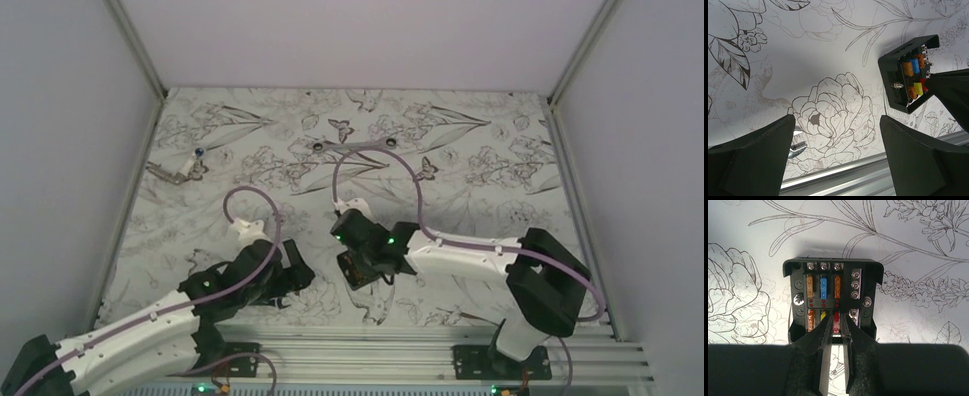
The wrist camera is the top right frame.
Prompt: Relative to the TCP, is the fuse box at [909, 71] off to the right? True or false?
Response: true

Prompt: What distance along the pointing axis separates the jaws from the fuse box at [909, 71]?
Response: about 7.6 cm

